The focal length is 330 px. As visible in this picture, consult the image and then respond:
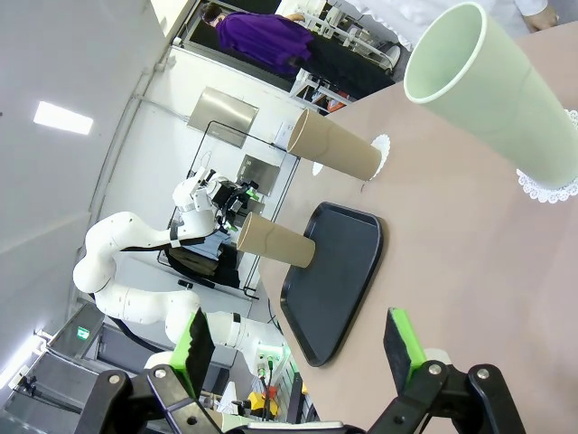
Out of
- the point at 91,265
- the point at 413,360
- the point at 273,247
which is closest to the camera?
the point at 413,360

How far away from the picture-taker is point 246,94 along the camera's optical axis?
4.124 meters

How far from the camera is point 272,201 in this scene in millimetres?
4353

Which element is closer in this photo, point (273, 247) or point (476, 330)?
point (476, 330)

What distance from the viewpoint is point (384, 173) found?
539 millimetres

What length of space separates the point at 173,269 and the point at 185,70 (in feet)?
8.823

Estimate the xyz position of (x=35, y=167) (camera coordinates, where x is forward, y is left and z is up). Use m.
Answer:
(2.080, 2.125, 0.480)

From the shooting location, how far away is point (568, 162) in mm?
191

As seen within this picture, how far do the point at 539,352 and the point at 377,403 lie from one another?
0.212m

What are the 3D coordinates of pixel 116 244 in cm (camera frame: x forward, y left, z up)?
(84.9, 51.1, -5.3)

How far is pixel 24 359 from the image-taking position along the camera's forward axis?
8.156 ft

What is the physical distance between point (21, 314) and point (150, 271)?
1.916 metres

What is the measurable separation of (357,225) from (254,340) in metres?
0.595

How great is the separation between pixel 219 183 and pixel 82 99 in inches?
102.63

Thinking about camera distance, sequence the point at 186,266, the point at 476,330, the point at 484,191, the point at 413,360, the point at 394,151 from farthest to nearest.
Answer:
the point at 186,266 > the point at 394,151 > the point at 484,191 > the point at 476,330 > the point at 413,360

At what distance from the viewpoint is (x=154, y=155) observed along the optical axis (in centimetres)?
394.1

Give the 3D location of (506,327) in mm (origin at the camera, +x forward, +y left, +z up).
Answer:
(228, -179, -86)

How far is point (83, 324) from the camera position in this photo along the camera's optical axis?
3932mm

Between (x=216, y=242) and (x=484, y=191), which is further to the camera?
(x=216, y=242)

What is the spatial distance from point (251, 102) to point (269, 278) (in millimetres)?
3690

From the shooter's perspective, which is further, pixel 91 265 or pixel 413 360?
pixel 91 265

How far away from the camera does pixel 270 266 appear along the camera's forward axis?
1.011 metres

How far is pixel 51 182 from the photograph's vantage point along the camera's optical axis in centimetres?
243.5
